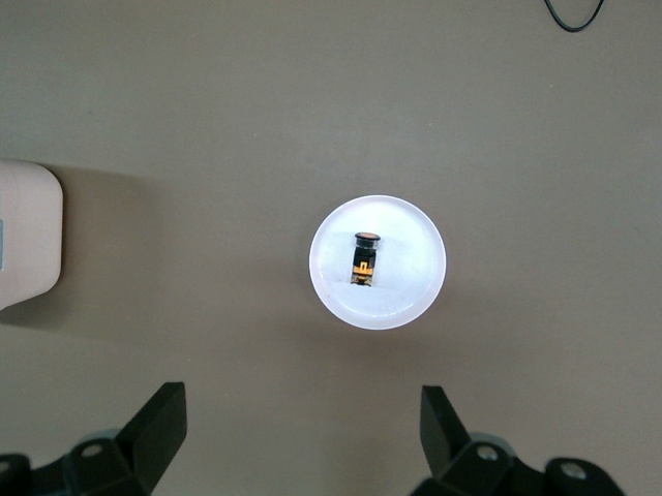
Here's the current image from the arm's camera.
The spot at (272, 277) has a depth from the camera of 0.581 metres.
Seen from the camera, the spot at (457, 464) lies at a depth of 0.102 metres.
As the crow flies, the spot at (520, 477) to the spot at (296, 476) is 0.599 metres.
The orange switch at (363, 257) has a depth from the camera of 0.535 metres.
